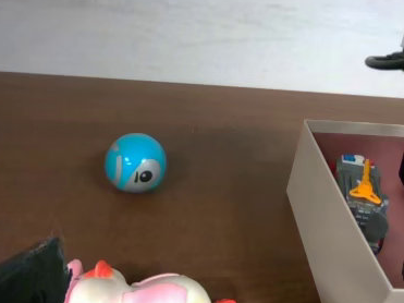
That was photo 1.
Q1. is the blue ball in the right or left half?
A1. Left.

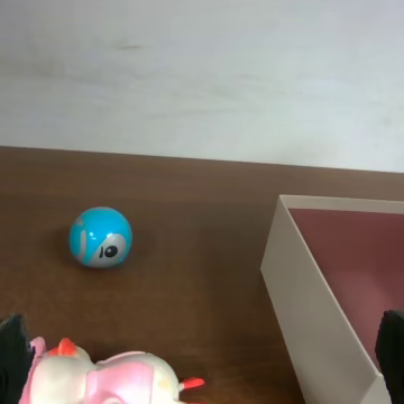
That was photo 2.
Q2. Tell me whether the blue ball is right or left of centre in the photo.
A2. Left.

